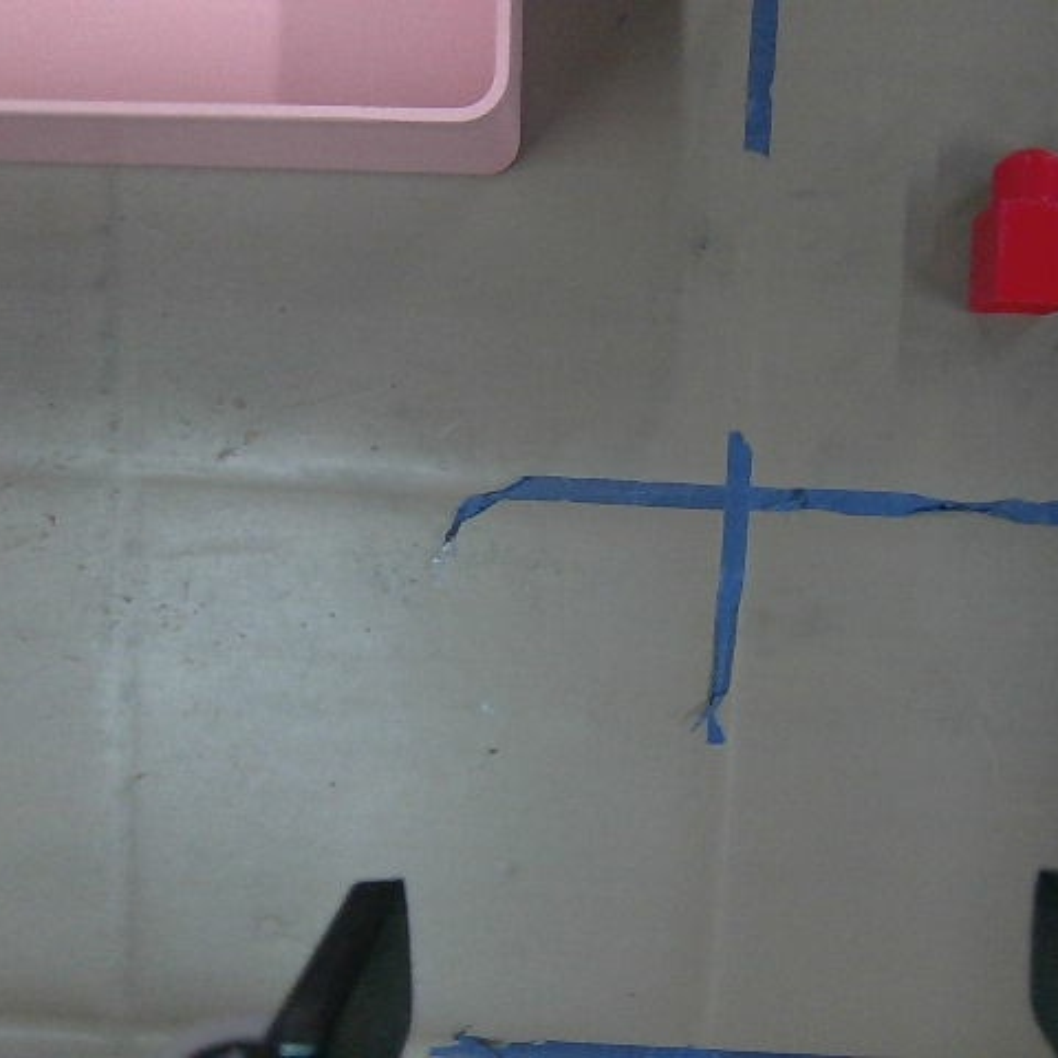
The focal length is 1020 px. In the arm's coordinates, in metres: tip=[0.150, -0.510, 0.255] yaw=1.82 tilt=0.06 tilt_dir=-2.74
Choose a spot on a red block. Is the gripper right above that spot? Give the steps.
Red block: pixel (1026, 234)
Where the gripper would land: (677, 650)
Error right in the image ≈ 0.128 m
Error up in the image ≈ 0.158 m
Image right, in the arm's axes = (cos(yaw), sin(yaw)) = (cos(1.82), sin(1.82)) = (-0.247, 0.969)
Image up, in the arm's axes = (-sin(yaw), cos(yaw)) = (-0.969, -0.247)
Move = error right × image right + error up × image up = 0.128 × (-0.247, 0.969) + 0.158 × (-0.969, -0.247) = (-0.185, 0.085) m
Target = tip + move = (0.150, -0.510) + (-0.185, 0.085) = (-0.035, -0.425) m
Distance to move = √((-0.185)² + 0.085²) = 0.204 m
Lined up (within 0.02 m)? 0.204 ≥ 0.02, so no
